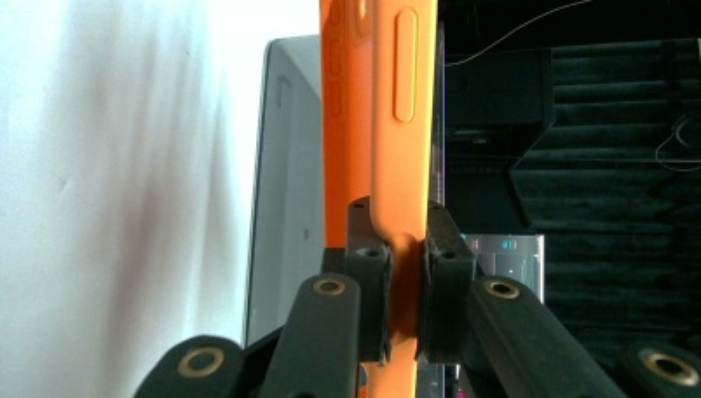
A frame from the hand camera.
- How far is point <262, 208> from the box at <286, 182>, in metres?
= 0.04
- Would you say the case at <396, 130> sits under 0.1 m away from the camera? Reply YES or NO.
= YES.
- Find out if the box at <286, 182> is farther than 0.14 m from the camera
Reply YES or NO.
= YES.
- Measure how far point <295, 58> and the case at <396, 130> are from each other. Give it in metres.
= 0.21
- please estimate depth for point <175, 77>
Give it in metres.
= 0.14
